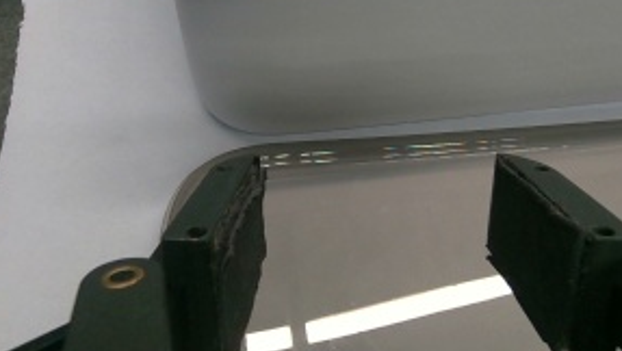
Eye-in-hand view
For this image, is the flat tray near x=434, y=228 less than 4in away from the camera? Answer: nope
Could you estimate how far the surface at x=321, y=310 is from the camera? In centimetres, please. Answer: about 15.3cm
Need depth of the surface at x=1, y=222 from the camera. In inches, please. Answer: about 6.3in
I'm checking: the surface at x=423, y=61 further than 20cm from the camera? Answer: nope
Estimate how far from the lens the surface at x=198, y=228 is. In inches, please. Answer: about 3.0in
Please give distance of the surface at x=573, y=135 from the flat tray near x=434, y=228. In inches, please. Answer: about 3.5in
